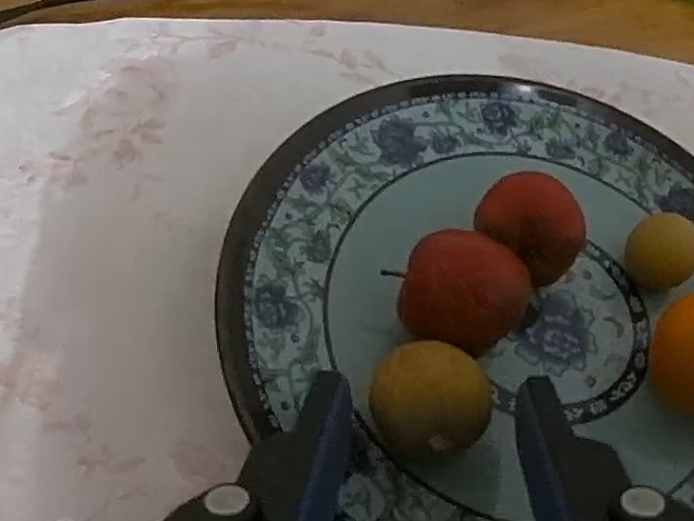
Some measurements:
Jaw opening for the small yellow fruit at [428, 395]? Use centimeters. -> Around 2.6 centimeters
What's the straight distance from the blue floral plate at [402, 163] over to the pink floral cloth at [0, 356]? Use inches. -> Around 5.3 inches
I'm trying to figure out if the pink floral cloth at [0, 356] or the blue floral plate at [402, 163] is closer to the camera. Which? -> The pink floral cloth
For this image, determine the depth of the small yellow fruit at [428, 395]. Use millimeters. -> Around 117 millimeters
